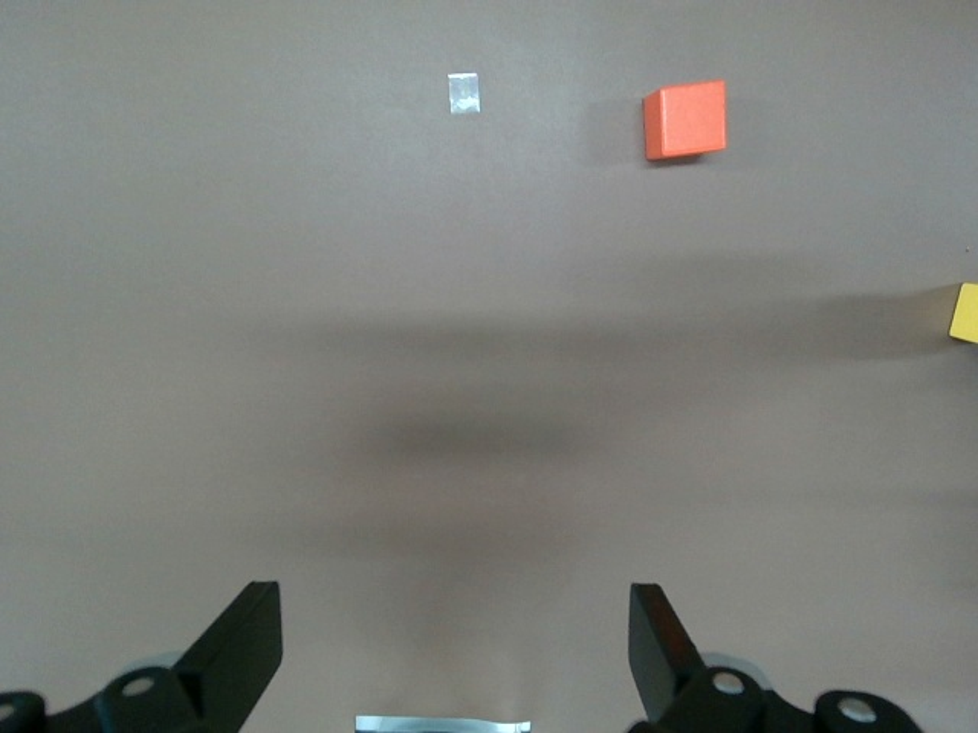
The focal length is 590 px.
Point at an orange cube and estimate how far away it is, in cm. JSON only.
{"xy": [683, 113], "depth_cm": 44.4}
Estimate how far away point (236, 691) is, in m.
0.125
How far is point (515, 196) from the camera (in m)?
0.503
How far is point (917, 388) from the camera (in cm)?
56.0
